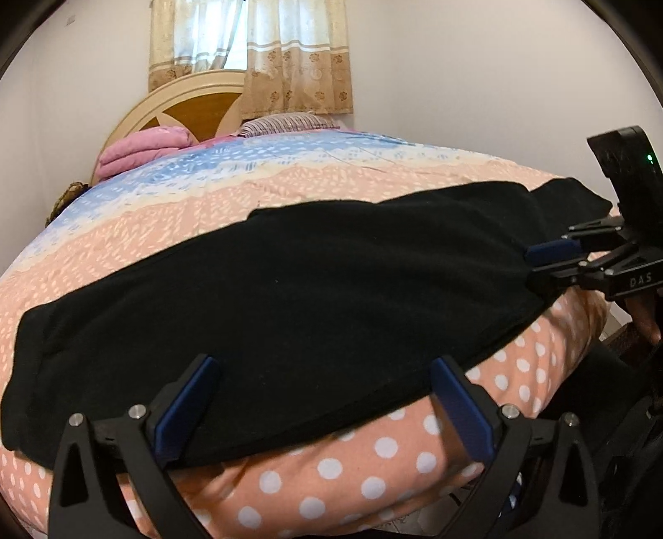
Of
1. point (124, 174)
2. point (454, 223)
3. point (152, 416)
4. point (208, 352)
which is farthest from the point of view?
point (124, 174)

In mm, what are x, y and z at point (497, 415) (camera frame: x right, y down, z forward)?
(53, 45, 58)

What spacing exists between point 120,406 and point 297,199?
264 millimetres

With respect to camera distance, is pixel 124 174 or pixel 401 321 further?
pixel 124 174

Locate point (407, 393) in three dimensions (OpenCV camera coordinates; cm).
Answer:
(3.4, 5.4, 10.1)

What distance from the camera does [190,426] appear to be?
0.070 m

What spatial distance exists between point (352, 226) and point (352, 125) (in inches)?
82.17

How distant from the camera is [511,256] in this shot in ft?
0.548

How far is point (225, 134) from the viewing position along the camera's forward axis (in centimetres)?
151.9

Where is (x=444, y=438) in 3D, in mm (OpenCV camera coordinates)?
(50, 72, 85)

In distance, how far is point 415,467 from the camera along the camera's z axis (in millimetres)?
77

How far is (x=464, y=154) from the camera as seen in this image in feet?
2.061

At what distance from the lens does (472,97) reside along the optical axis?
3.799 ft

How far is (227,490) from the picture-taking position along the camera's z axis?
0.211ft

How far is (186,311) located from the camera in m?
0.125

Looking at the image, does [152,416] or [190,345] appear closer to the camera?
[152,416]

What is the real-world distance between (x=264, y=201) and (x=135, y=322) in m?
0.217

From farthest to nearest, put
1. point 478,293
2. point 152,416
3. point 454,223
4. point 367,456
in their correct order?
point 454,223 → point 478,293 → point 367,456 → point 152,416

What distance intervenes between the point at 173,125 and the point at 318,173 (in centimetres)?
163.4

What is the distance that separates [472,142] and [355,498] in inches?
70.17

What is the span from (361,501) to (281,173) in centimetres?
44.3

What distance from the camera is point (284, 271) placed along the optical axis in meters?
0.147

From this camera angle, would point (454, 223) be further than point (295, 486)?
Yes
